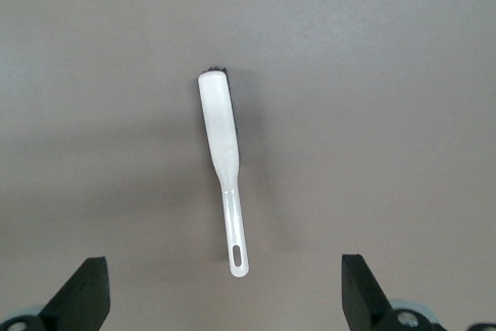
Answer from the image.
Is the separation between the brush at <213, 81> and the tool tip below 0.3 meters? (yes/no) no
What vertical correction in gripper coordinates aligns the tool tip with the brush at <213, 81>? up 0.066 meters
